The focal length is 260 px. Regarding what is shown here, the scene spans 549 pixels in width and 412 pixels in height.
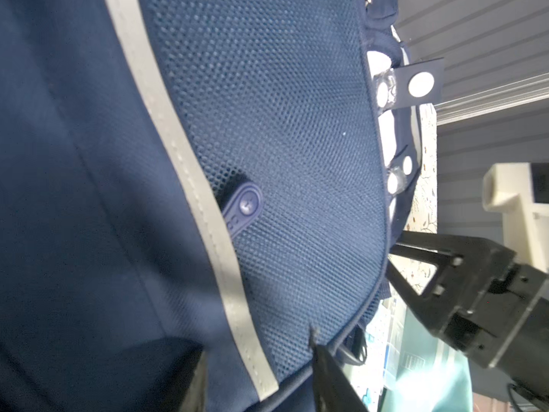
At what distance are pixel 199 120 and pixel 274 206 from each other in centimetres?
3.9

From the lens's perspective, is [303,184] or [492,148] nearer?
[303,184]

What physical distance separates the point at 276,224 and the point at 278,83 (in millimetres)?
47

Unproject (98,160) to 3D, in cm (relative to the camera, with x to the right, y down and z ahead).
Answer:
(-4.2, -1.0, 5.8)

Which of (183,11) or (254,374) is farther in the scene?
(254,374)

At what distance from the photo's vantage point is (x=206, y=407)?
0.086 meters

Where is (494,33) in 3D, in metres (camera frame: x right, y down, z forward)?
(0.401, -0.297, 0.511)

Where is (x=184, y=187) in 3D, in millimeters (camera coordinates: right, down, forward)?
(-26, -5, 71)

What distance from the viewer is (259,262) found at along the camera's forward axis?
0.094m

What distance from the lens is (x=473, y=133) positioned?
672 mm

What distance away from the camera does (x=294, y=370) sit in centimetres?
10.7

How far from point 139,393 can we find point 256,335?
0.134 ft

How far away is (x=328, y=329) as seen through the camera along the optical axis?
0.403 ft

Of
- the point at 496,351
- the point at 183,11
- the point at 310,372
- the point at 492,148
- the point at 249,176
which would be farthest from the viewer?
the point at 492,148

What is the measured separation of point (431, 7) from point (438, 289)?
0.511 metres

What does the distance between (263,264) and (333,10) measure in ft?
0.350

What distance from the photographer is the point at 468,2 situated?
0.463 m

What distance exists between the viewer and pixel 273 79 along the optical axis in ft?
0.296

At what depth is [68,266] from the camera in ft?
0.200

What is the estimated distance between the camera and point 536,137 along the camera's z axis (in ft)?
1.947

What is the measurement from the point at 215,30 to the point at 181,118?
25 millimetres

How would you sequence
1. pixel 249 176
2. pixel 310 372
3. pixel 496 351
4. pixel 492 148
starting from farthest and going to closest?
pixel 492 148
pixel 496 351
pixel 310 372
pixel 249 176

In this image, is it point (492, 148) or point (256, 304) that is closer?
point (256, 304)
